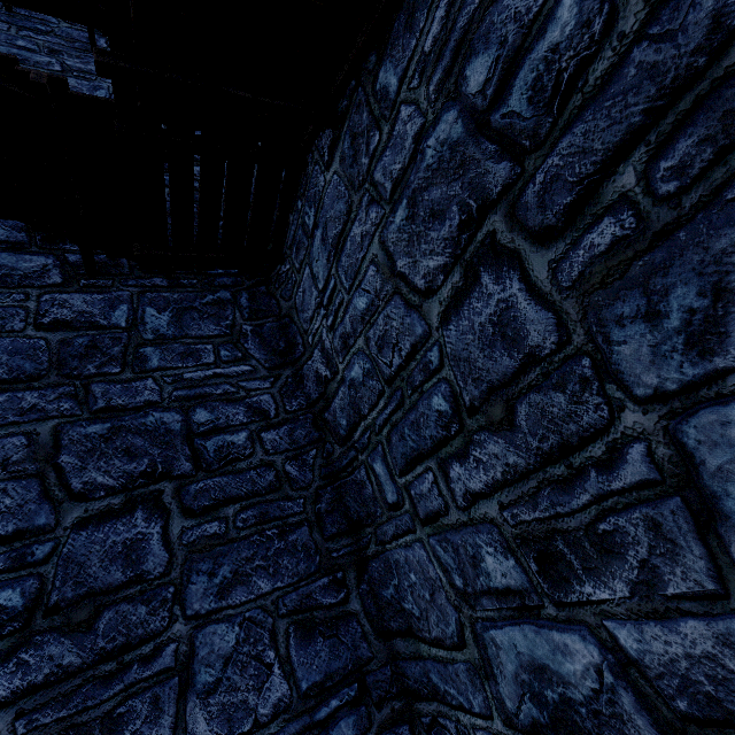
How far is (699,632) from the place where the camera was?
4.61 feet

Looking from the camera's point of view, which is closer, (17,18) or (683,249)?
(683,249)

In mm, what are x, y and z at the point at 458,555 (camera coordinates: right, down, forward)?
(640, 1315, 2574)

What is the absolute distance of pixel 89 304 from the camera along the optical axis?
428cm

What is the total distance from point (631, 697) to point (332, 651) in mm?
2465

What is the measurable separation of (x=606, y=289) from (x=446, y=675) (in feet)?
10.1

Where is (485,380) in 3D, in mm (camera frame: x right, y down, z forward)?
(699, 78, 2182)

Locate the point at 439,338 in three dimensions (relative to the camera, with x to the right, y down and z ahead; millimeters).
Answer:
(486, -198, 2488)

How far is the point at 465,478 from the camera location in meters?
2.42

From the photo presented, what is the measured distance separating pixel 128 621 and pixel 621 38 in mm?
4618

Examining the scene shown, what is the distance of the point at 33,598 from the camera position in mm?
2805

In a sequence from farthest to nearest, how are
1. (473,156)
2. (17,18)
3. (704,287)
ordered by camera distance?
(17,18) → (473,156) → (704,287)

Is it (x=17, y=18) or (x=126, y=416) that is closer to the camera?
(x=126, y=416)

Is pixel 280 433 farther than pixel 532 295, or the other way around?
pixel 280 433

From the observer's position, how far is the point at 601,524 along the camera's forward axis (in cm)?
168

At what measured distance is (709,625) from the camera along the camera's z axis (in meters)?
1.38

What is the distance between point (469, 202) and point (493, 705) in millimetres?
3235

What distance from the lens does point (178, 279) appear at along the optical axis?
4.94m

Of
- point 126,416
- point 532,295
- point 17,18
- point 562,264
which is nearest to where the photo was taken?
point 562,264

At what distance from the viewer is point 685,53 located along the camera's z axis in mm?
1250

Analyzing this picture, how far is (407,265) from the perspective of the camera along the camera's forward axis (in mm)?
2697

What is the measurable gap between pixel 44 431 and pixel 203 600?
2.15 metres

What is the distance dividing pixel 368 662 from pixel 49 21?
1206cm
